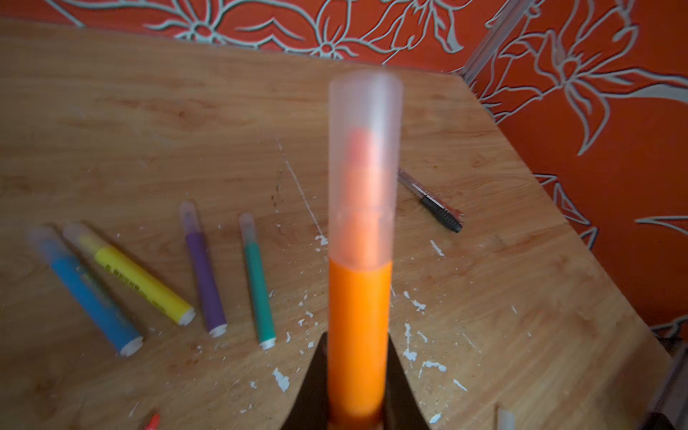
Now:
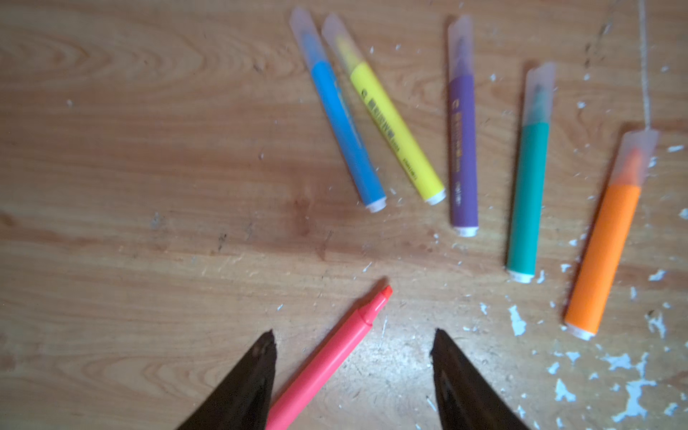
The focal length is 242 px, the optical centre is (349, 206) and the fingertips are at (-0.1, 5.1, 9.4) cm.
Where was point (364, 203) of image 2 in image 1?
[118, 352]
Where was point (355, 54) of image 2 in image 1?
[98, 242]
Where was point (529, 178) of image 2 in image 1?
[253, 278]
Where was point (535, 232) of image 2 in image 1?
[265, 309]
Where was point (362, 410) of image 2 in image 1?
out of view
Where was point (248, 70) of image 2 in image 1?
out of view
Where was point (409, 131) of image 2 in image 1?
[154, 280]
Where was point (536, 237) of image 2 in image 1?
[268, 312]
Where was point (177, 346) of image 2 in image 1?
out of view
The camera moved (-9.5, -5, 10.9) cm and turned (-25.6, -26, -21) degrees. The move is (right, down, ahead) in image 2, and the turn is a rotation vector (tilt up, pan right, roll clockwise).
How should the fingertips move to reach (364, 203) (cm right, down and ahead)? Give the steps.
Match in image 1: (118, 352)
Lens distortion: small
Without the rotation = (118, 352) rotated by (25.6, 26, 21) degrees = (272, 166)
Disparity in x = 272 - 364 = -92 px
Pixels from centre = 272 - 349 = -77 px
Depth = (focal length * move right - pixels from centre * move ahead) / disparity = (242 * (-9.5) - (-77) * 10.9) / (-92) = (-2299 - (-839.3)) / (-92) = -1459.7 / (-92) = 15.9 cm
Right of the camera = (x - centre x) * depth / focal length = (364 - 349) * 15.9 / 242 = 1.0 cm
Down from the camera = (y - centre y) * depth / focal length = (203 - 206) * 15.9 / 242 = -0.2 cm
Offset = (right, down, depth) - fingertips = (1.0, -0.2, 15.9) - (-0.1, 5.1, 9.4) = (1.1, -5.3, 6.5) cm
Between the fingers? no
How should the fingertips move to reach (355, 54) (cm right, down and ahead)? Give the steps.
Match in image 1: (98, 242)
Lens distortion: small
Without the rotation = (98, 242) rotated by (25.6, 26, 21) degrees = (268, 78)
Disparity in x = 268 - 355 = -87 px
Pixels from centre = 268 - 349 = -81 px
Depth = (focal length * move right - pixels from centre * move ahead) / disparity = (242 * (-9.5) - (-81) * 10.9) / (-87) = (-2299 - (-882.9)) / (-87) = -1416.1 / (-87) = 16.3 cm
Right of the camera: about 0.4 cm
Down from the camera: about -9.6 cm
Offset = (right, down, depth) - fingertips = (0.4, -9.6, 16.3) - (-0.1, 5.1, 9.4) = (0.5, -14.7, 6.9) cm
Between the fingers? no
